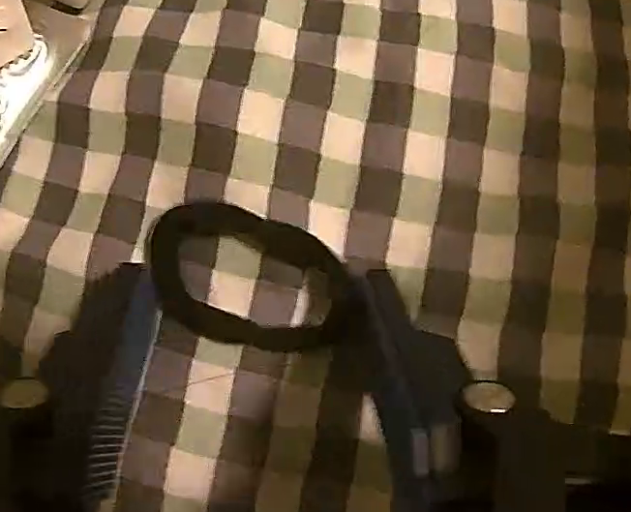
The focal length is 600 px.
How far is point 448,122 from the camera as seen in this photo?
0.13m

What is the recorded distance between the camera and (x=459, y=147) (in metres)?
0.13

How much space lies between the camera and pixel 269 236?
12.4 cm

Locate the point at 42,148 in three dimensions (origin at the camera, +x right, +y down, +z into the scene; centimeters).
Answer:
(-6.5, -2.4, 12.9)

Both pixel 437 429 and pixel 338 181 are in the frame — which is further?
pixel 338 181

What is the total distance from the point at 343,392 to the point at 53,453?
0.212ft

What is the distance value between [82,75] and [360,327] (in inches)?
3.48

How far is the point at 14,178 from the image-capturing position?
128 mm

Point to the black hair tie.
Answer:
(250,276)

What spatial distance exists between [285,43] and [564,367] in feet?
0.32

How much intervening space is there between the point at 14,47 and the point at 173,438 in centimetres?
10.1

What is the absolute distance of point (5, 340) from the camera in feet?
0.39

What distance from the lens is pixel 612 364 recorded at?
0.388 ft

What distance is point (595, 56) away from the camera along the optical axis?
132 millimetres

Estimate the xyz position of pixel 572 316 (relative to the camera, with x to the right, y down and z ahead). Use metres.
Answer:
(0.055, 0.015, 0.122)

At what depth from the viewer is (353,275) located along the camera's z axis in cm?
12.3

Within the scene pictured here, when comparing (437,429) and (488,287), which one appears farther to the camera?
(488,287)
